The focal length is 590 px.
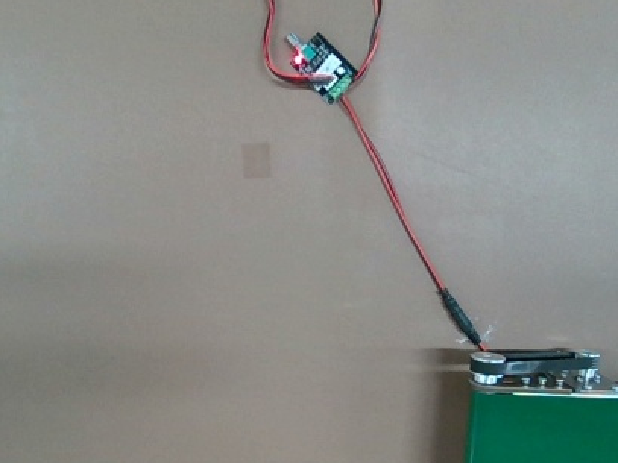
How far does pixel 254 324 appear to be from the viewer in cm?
52.1

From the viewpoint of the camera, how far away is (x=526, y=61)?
1.715ft

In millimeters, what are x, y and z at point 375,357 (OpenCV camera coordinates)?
(61, 115, 531)

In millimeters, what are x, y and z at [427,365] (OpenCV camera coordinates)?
(108, 123, 535)

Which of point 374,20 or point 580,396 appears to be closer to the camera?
point 580,396

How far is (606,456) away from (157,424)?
1.278 feet

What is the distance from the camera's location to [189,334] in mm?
518

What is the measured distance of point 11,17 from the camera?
491mm

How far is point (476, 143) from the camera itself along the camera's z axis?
524 mm

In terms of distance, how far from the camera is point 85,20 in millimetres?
495

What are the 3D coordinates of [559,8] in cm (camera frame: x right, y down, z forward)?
(21.3, -18.9, 52.2)

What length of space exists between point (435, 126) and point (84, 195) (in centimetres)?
30.8

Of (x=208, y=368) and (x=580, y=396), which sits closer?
(x=580, y=396)

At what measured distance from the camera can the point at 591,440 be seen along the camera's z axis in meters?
0.477

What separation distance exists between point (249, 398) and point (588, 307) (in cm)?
32.2

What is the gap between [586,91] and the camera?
528 mm

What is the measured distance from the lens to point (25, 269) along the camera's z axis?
0.504 meters

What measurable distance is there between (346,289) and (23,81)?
1.068 ft

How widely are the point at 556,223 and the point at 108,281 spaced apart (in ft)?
1.317

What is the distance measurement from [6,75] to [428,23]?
356 millimetres
